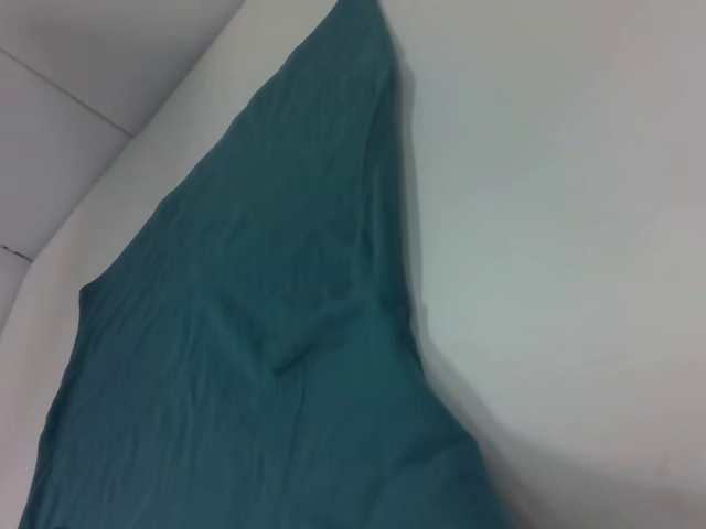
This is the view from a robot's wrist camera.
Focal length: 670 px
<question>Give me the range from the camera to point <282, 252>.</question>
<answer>491 millimeters</answer>
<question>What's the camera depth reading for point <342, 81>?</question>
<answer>578 millimeters</answer>
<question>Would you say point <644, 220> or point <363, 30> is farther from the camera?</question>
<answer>point <363, 30></answer>
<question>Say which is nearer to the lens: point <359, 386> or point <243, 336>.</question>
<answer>point <359, 386></answer>
